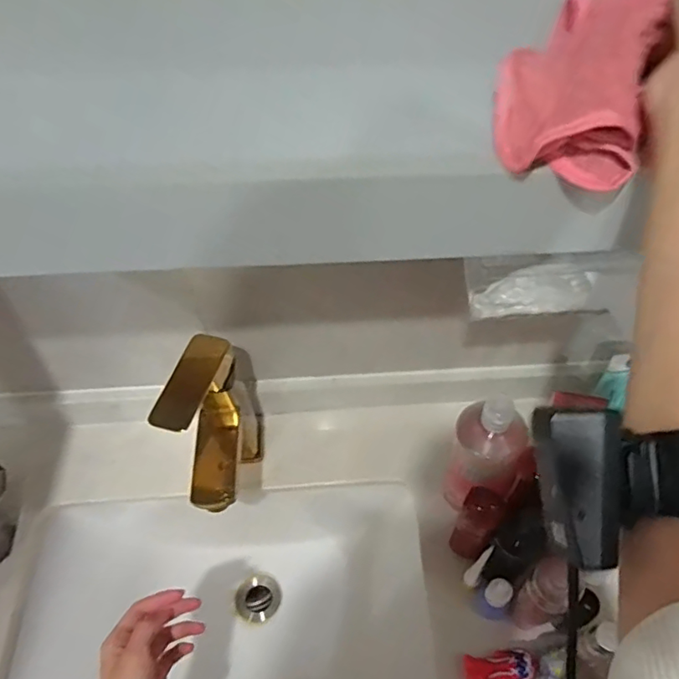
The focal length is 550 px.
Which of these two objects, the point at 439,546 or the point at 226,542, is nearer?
the point at 439,546

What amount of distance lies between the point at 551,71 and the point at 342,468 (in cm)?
48.4

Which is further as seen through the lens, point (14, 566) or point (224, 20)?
point (14, 566)

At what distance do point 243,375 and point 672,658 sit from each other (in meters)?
0.520

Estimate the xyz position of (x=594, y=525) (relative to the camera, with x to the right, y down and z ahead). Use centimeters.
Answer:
(10.7, 7.8, 21.1)

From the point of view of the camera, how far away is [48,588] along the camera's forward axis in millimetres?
620

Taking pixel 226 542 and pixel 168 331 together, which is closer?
pixel 168 331

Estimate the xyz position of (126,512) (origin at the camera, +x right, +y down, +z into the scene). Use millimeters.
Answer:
(-259, 217, 678)

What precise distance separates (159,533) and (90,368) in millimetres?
228

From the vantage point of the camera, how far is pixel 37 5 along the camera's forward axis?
0.362 metres

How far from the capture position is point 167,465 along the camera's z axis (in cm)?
71.0

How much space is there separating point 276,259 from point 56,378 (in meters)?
0.395

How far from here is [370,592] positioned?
635mm

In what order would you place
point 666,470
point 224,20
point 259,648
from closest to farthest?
point 666,470 < point 224,20 < point 259,648

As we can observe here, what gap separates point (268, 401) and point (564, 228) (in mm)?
437

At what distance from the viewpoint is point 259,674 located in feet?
2.033

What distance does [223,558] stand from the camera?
2.382 feet

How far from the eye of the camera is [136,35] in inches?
14.57

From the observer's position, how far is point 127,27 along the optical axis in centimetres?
36.7

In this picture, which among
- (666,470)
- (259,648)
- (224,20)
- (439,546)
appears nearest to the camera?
(666,470)

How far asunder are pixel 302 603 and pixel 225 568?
0.119 metres

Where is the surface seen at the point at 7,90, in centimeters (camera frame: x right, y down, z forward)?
(-19.5, -14.5, 37.5)

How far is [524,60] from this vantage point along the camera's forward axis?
1.015 ft
